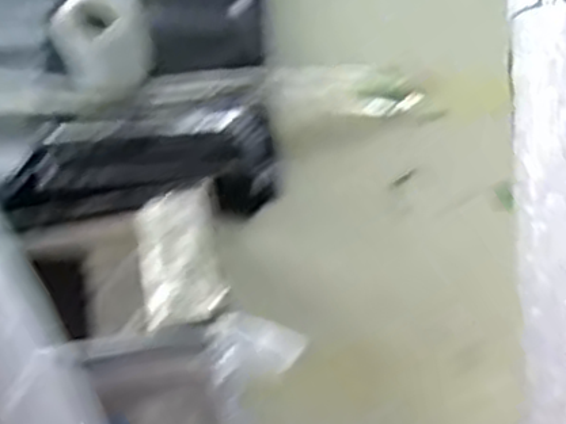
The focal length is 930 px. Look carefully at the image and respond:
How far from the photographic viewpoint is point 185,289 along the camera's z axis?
0.568 meters

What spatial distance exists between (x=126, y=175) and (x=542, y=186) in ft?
1.275

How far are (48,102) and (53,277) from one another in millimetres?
143

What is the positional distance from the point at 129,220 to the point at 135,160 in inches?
3.34

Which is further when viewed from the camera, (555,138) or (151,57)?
(151,57)

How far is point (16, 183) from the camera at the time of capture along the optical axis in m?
0.666

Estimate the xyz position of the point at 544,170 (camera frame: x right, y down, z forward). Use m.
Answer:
(0.097, -0.015, 0.343)

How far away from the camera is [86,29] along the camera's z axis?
26.86 inches

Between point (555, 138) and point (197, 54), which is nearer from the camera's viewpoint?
point (555, 138)

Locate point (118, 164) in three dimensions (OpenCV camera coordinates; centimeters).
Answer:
(-11.7, -3.4, 67.8)

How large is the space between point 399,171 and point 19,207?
271 millimetres

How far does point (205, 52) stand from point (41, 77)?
126 mm

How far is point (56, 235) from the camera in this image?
0.607 m

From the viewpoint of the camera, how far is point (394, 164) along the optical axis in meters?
0.683

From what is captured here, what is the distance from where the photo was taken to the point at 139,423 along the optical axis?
55.4cm

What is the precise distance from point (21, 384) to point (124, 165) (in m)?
0.415

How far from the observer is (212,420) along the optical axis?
56.0 cm

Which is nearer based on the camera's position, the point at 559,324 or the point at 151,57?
the point at 559,324

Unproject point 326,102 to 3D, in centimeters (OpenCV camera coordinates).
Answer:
(3.4, -8.3, 70.9)

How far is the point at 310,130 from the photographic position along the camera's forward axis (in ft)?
2.297

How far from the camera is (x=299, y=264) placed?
2.113ft
